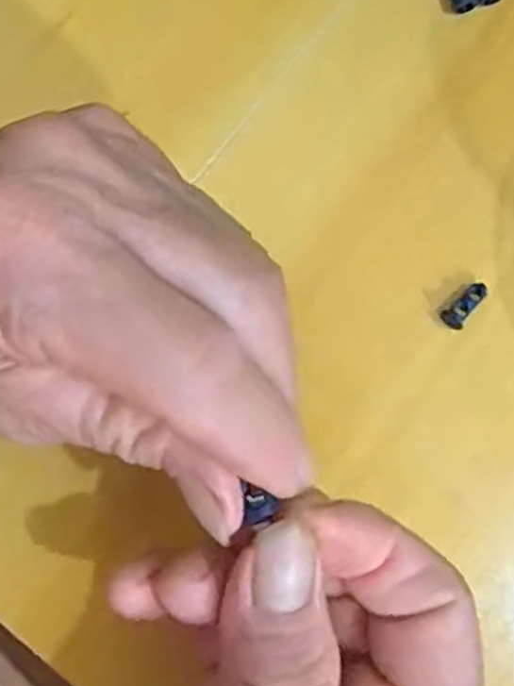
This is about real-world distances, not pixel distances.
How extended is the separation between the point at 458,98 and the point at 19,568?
0.202m

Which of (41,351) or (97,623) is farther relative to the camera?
(97,623)

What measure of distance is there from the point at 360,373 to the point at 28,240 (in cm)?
12.9

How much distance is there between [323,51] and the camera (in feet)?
0.787

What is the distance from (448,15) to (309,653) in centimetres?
20.6

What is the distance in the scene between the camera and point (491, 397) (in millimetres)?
226

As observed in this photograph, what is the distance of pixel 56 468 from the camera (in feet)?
0.692

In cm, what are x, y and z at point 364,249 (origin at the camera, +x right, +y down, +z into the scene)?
(3.4, -3.0, 23.0)

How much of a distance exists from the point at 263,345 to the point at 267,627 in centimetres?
5.6

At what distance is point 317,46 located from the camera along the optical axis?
24.0cm

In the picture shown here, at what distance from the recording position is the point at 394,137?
0.237m

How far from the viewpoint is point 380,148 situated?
0.236m

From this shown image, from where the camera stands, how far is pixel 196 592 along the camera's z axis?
0.156m

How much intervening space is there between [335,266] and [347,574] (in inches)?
3.88

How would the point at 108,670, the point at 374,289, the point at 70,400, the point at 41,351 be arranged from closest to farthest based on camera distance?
the point at 41,351 < the point at 70,400 < the point at 108,670 < the point at 374,289

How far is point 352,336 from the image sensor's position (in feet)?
0.739

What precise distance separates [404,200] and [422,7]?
0.071 metres

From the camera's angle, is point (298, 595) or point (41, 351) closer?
point (41, 351)

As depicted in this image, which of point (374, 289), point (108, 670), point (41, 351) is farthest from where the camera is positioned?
point (374, 289)

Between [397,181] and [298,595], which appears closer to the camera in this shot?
[298,595]

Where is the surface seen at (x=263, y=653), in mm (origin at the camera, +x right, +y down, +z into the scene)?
(1, 61, 147)

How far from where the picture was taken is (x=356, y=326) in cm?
22.6

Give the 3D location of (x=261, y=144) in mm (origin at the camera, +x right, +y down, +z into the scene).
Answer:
(1, -65, 233)
